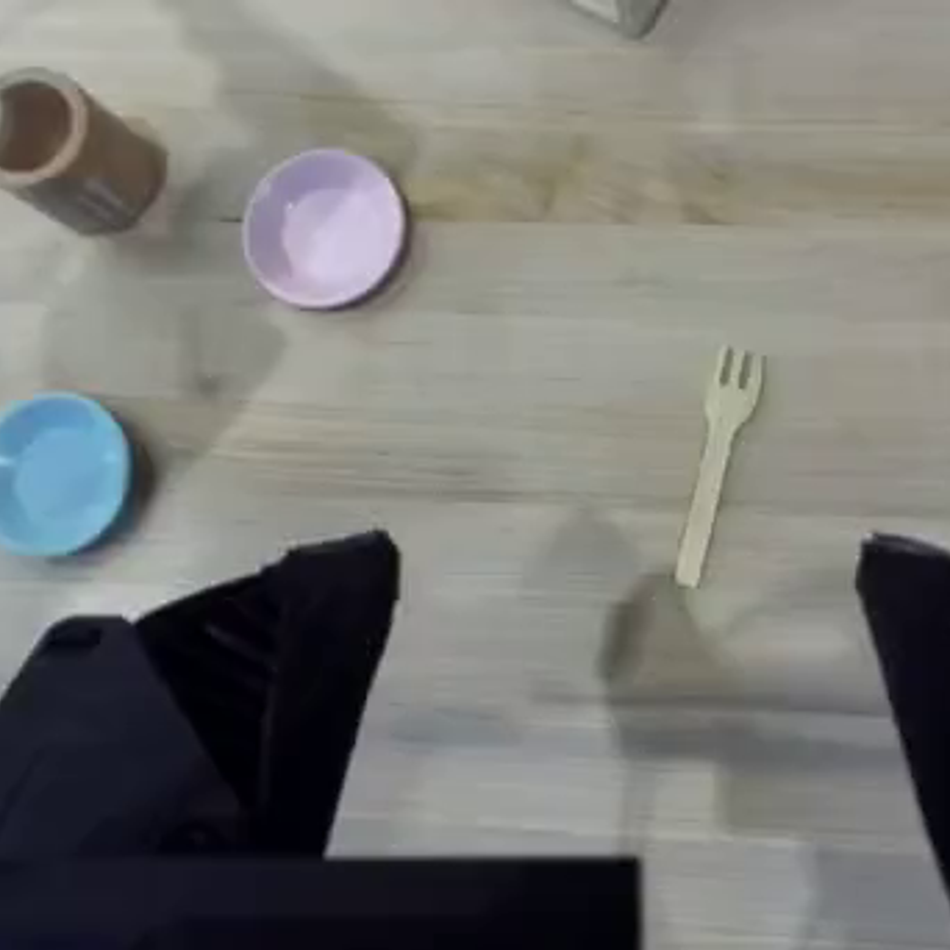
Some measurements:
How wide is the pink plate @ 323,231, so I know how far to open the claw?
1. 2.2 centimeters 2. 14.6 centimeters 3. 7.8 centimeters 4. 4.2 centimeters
3. 7.8 centimeters
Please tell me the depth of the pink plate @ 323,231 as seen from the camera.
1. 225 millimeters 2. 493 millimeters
2. 493 millimeters
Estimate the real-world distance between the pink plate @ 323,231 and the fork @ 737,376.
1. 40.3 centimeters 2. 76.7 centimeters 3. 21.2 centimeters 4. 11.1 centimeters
3. 21.2 centimeters
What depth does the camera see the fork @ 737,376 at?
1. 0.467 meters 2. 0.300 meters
1. 0.467 meters
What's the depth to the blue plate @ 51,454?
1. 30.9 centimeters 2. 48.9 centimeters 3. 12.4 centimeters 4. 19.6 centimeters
2. 48.9 centimeters
